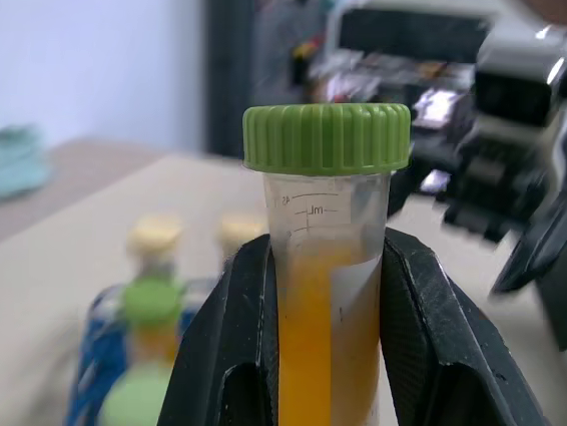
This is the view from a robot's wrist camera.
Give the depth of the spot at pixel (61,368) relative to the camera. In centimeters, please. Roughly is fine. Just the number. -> 30
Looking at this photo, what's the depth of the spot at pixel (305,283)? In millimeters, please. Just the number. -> 82
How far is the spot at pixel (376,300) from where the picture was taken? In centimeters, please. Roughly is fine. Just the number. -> 8
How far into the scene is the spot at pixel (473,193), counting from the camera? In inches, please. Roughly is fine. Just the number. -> 9
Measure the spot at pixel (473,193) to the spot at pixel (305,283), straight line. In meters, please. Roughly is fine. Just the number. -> 0.19
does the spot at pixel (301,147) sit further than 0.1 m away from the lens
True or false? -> False
